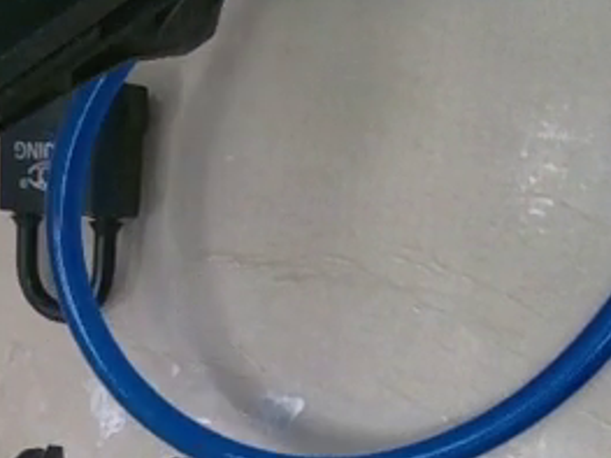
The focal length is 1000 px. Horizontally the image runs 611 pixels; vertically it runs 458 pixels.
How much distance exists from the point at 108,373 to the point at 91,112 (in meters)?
0.087

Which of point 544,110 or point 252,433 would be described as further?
point 252,433

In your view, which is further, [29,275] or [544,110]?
[29,275]

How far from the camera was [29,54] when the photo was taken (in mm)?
201

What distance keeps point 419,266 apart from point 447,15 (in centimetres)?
8.0

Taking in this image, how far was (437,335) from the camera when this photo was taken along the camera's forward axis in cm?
33.3

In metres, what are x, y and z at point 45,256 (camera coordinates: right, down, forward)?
(-0.100, 0.011, 0.375)

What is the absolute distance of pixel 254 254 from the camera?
35.4cm

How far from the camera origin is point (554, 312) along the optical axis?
0.322 m

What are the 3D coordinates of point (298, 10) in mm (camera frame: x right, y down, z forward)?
(-4, -74, 351)

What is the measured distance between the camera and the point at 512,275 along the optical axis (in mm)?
326

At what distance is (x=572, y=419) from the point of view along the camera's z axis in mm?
319

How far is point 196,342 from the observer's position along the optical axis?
0.360m

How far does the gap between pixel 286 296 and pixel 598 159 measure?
108 mm

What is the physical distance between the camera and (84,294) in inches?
12.88

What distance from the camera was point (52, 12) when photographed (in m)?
0.199

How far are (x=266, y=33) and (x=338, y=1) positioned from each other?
0.027 metres

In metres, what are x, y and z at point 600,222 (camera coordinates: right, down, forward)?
(0.088, -0.001, 0.318)

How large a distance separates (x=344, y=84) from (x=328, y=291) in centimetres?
7.0

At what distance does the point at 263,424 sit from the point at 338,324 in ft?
0.147
